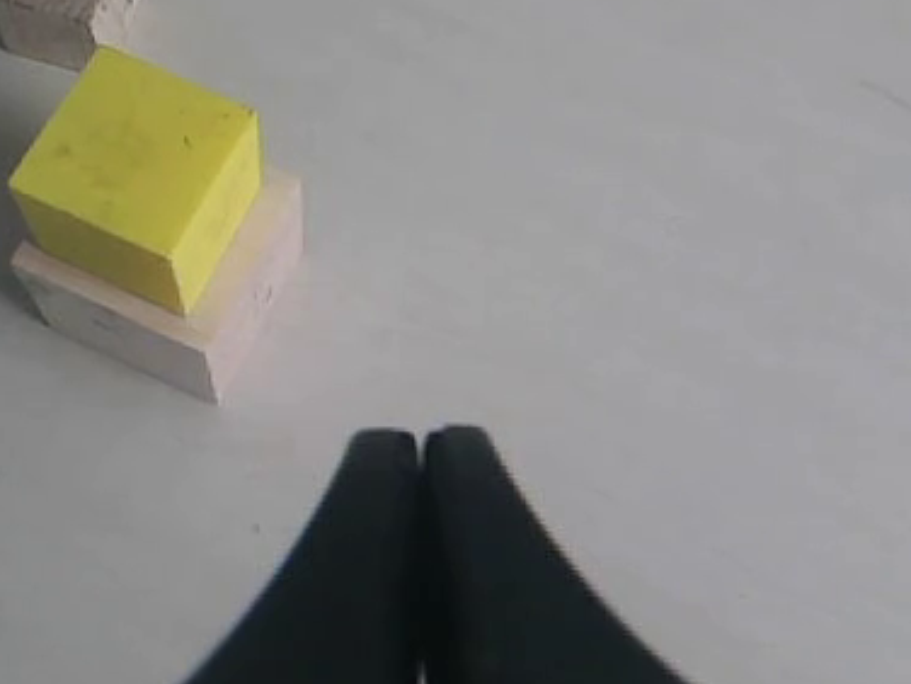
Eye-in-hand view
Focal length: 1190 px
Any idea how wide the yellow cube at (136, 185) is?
around 7.9 cm

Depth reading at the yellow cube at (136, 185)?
around 39.5 cm

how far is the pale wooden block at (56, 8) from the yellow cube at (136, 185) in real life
around 17.1 cm

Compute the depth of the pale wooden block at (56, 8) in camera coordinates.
around 53.2 cm

